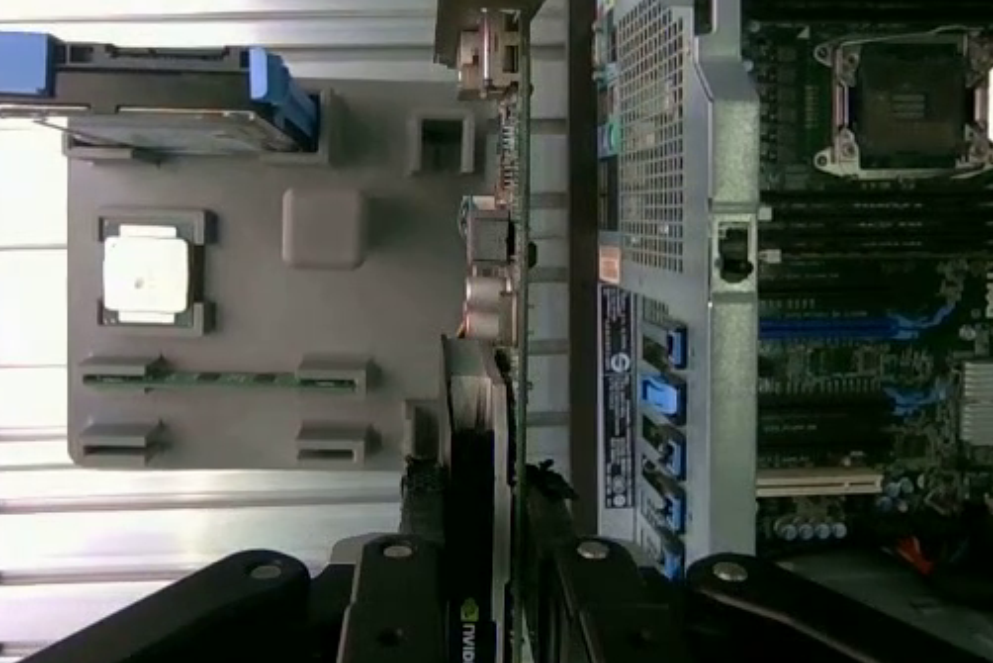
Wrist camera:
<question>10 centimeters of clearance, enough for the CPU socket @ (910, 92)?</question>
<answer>yes</answer>
